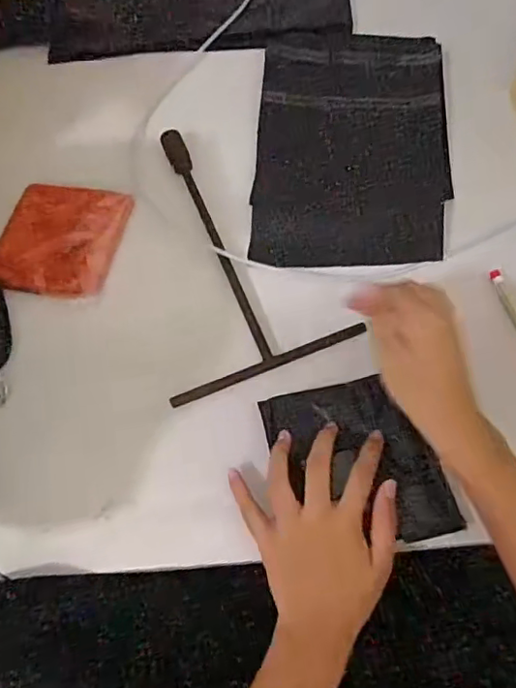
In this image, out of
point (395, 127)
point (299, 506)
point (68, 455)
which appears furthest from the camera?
point (395, 127)

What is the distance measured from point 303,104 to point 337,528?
44.9 centimetres

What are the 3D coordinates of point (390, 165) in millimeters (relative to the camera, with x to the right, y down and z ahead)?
(134, -181, 550)

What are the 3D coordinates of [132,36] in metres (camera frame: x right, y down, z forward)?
(-0.164, -0.399, 0.701)

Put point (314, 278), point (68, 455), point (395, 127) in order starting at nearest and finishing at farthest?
1. point (68, 455)
2. point (314, 278)
3. point (395, 127)

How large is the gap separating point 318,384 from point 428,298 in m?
0.119

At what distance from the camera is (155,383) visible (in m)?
0.486

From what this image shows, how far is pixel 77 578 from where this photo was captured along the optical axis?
1.491ft

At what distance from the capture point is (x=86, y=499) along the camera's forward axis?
0.460 metres

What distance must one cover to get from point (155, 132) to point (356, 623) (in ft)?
1.685

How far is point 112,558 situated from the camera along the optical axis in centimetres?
44.0

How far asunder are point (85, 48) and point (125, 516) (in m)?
0.576

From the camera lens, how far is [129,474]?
464mm

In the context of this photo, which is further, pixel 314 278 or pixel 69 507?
pixel 314 278

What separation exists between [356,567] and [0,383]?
1.093 feet

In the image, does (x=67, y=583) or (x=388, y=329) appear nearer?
(x=388, y=329)

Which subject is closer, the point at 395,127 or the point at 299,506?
the point at 299,506

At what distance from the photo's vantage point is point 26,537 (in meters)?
0.453

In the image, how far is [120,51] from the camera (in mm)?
695

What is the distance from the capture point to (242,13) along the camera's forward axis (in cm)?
68.9

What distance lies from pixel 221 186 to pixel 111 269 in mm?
141

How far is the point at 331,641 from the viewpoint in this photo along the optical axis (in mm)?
393

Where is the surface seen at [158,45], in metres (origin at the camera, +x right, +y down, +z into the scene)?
(-0.128, -0.384, 0.694)
